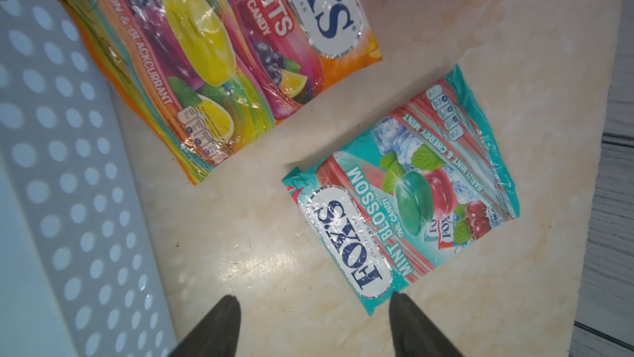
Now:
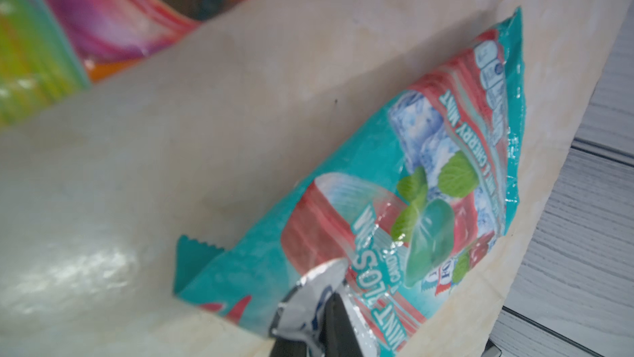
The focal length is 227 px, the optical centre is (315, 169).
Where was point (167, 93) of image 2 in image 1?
[292, 127]
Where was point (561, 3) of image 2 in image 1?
[518, 46]
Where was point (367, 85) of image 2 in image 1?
[374, 115]
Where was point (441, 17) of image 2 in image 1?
[414, 77]
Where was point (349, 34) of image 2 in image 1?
[361, 95]
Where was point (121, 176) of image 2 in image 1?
[276, 158]
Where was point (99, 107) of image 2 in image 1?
[273, 133]
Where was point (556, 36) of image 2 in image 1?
[524, 66]
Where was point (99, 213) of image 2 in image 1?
[269, 171]
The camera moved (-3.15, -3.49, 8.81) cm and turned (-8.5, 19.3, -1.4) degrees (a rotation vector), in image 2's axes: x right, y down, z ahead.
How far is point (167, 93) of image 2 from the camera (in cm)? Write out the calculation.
Match in image 1: (292, 127)
Lens distortion: small
Without the rotation = (292, 127) rotated by (8.5, -19.3, 1.4) degrees = (207, 83)
Shift in x = 207 - 167 = 40 px
Pixels from centre = 207 - 315 = -108 px
Depth = (focal length * move right - pixels from centre * move ahead) / shift = (227 * (-3.15) - (-108) * 8.81) / 40 = (-715.05 - (-951.48)) / 40 = 236.43 / 40 = 5.9 cm
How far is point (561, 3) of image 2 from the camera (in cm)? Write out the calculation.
Match in image 1: (518, 46)
Lens distortion: small, but non-square pixels can throw off triangulation
Estimated depth ≈ 11.8 cm
